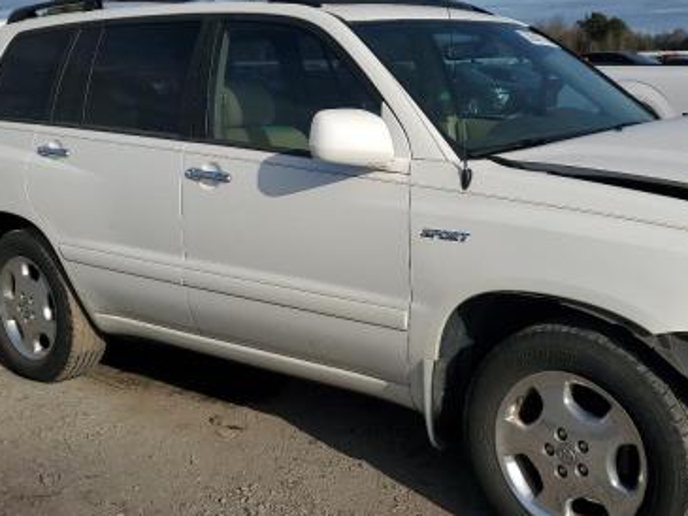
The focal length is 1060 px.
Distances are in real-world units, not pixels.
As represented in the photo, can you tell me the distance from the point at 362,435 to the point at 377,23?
1.81m

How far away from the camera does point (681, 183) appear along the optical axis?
321 centimetres

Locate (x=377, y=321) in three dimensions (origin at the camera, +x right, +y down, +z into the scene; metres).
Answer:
(0.13, 0.23, 3.92)

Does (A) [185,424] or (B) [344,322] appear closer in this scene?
(B) [344,322]

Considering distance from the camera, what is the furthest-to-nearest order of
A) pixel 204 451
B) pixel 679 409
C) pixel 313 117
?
pixel 204 451, pixel 313 117, pixel 679 409

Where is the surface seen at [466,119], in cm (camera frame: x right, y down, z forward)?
(46, -52, 396)

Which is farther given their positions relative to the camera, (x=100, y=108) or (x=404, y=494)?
(x=100, y=108)

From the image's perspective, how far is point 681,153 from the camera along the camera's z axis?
3.52 meters

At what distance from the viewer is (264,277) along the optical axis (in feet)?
14.1

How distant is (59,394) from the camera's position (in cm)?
552

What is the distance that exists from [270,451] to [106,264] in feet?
3.84

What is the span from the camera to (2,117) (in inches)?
223

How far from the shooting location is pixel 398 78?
157 inches

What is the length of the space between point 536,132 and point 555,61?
2.73ft

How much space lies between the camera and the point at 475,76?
14.1 ft

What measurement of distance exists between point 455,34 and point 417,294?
4.23 ft

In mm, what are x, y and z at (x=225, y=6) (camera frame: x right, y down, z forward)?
(-507, -1083, 4646)

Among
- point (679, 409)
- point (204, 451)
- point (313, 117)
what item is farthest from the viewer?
point (204, 451)

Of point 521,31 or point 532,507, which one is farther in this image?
point 521,31

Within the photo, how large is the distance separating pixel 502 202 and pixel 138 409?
250 cm

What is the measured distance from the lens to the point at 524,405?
362cm

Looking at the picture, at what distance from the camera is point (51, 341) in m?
5.54

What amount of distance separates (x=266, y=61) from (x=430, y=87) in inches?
31.1
